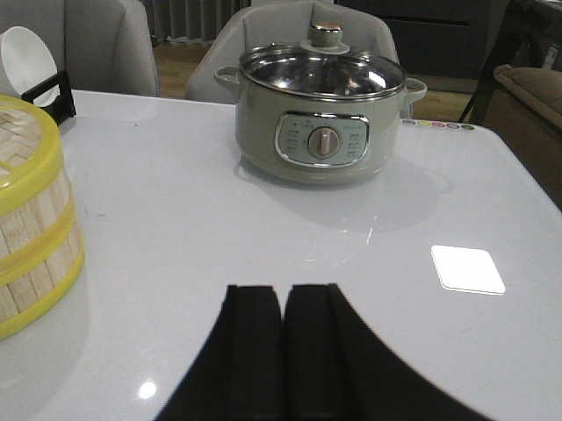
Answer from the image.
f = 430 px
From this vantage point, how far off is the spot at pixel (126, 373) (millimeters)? 357
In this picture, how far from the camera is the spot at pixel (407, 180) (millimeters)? 653
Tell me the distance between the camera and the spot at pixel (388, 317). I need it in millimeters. 422
